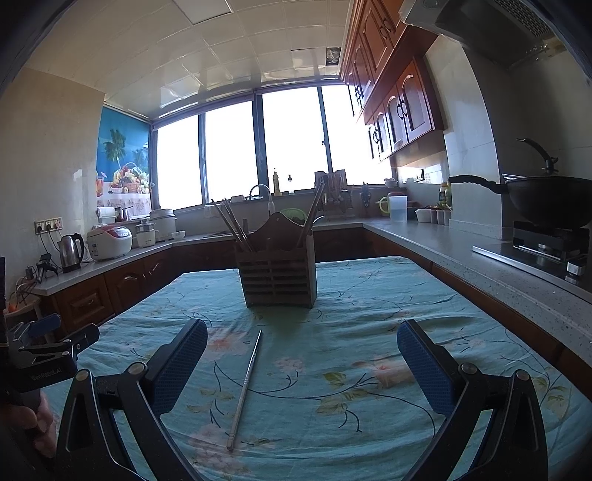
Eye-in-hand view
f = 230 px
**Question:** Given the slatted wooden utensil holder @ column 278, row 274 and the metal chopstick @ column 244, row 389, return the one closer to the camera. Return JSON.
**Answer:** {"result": "metal chopstick"}

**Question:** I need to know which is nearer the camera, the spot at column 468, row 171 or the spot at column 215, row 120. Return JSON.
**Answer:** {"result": "spot at column 468, row 171"}

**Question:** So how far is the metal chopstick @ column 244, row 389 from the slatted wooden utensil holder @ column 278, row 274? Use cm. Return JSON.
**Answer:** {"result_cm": 22.7}

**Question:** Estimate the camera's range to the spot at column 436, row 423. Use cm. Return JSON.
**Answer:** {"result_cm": 12.4}

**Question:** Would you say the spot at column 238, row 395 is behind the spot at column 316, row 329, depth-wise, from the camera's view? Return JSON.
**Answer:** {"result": false}

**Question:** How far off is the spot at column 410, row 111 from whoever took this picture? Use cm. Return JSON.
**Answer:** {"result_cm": 92.7}

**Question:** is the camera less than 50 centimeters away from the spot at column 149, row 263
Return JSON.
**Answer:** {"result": false}

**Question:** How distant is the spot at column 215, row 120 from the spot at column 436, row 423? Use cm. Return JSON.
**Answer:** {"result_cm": 253.9}

